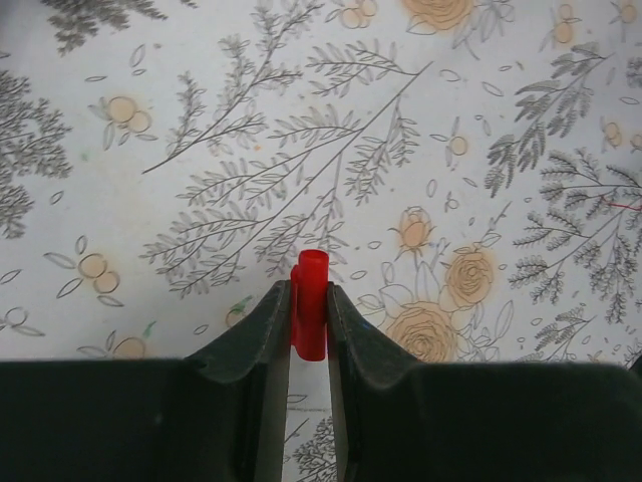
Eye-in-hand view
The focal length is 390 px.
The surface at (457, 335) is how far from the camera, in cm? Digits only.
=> 19.3
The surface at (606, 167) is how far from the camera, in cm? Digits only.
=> 21.5
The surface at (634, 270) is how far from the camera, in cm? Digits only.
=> 22.3
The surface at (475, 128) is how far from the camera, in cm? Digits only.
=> 19.2
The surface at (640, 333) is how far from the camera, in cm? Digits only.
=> 22.6
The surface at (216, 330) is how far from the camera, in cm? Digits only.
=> 16.2
